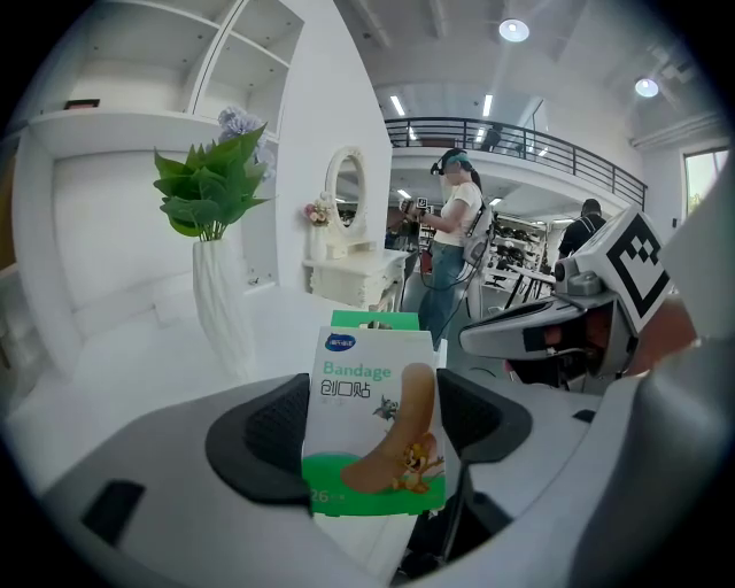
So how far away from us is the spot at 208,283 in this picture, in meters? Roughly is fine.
0.17 m

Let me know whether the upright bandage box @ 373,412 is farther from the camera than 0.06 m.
yes

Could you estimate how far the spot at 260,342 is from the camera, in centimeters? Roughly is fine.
32 cm

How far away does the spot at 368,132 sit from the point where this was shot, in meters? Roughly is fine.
1.28 m

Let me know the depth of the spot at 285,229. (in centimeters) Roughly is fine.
84 cm

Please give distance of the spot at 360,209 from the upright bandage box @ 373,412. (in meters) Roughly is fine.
1.64 m

